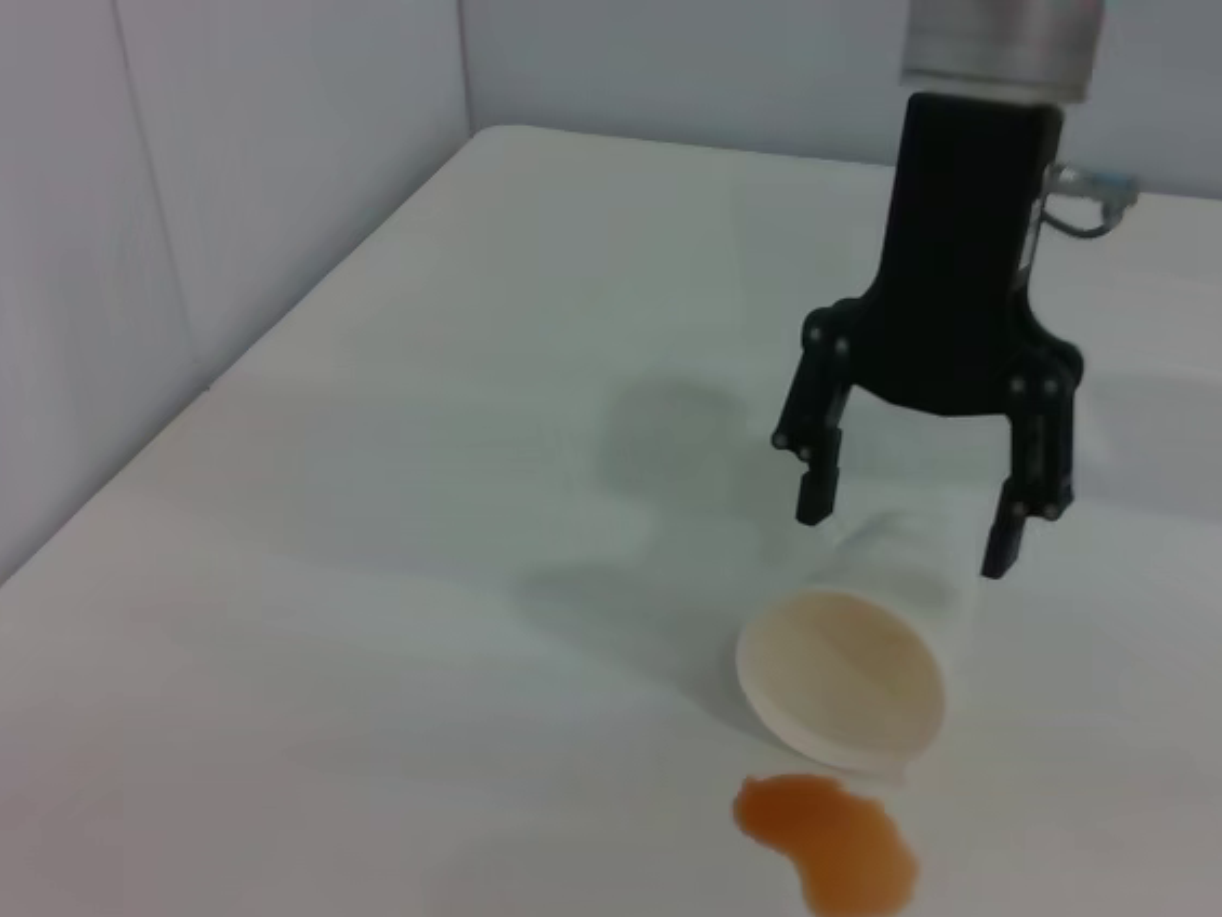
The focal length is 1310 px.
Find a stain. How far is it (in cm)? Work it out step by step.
Location: (857, 866)
Endpoints: (777, 777), (893, 914)
Size in pixels = sqrt((893 - 777)**2 + (914 - 777)**2) = 180 px
Actual size ~ 6.2 cm
Distance from the camera = focal length * actual size / size in pixels = 1310 * 6.2 / 180 = 45.1 cm
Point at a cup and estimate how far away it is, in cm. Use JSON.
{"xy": [842, 665], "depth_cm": 49.8}
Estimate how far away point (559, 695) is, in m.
0.486
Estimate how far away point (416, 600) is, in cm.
52.6
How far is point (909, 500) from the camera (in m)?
0.592
